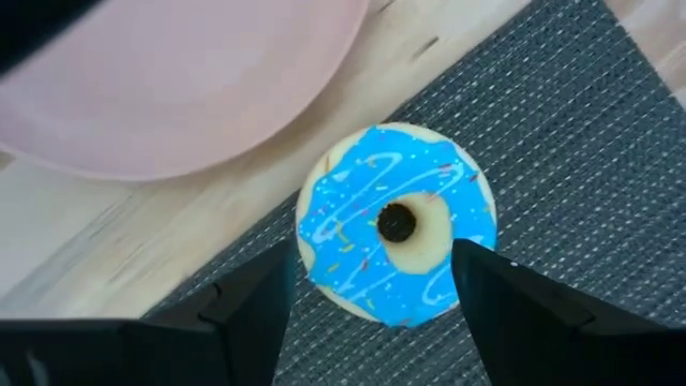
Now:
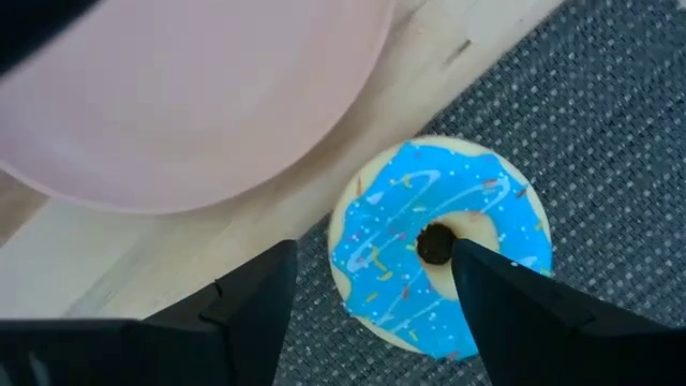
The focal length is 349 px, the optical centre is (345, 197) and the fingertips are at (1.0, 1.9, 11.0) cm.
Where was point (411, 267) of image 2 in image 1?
[371, 241]
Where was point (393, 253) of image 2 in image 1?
[356, 228]
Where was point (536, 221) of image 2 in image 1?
[484, 204]
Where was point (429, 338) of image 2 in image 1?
[384, 306]
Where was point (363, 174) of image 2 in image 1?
[332, 153]
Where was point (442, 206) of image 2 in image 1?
[402, 186]
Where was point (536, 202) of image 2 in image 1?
[485, 187]
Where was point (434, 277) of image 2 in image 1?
[392, 251]
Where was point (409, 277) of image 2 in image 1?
[369, 250]
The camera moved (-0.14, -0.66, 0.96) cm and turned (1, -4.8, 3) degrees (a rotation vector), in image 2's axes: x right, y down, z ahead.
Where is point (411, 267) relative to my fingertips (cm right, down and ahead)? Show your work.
Same point in image 1: (371, 241)
Lens distortion: small
Without the rotation = (371, 241) rotated by (-1, 4.8, -3) degrees = (403, 245)
Shift in y = 245 - 267 = -22 px
Pixels from centre = 245 - 197 = 48 px
Depth = (focal length * move down - pixels from centre * move ahead) / shift = (349 * (-0.66) - 48 * 0.96) / (-22) = (-230.34 - 46.08) / (-22) = -276.42 / (-22) = 12.6 cm
Right of the camera = (x - centre x) * depth / focal length = (411 - 345) * 12.6 / 349 = 2.4 cm
Down from the camera = (y - centre y) * depth / focal length = (267 - 197) * 12.6 / 349 = 2.5 cm
Offset = (right, down, depth) - fingertips = (2.4, 2.5, 12.6) - (1.0, 1.9, 11.0) = (1.4, 0.6, 1.6) cm
Between the fingers? maybe
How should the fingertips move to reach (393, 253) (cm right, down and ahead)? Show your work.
Same point in image 1: (356, 228)
Lens distortion: small
Without the rotation = (356, 228) rotated by (-1, 4.8, -3) degrees = (387, 233)
Shift in y = 233 - 253 = -20 px
Pixels from centre = 233 - 197 = 36 px
Depth = (focal length * move down - pixels from centre * move ahead) / shift = (349 * (-0.66) - 36 * 0.96) / (-20) = (-230.34 - 34.56) / (-20) = -264.9 / (-20) = 13.2 cm
Right of the camera = (x - centre x) * depth / focal length = (393 - 345) * 13.2 / 349 = 1.8 cm
Down from the camera = (y - centre y) * depth / focal length = (253 - 197) * 13.2 / 349 = 2.1 cm
Offset = (right, down, depth) - fingertips = (1.8, 2.1, 13.2) - (1.0, 1.9, 11.0) = (0.8, 0.2, 2.2) cm
Between the fingers? no
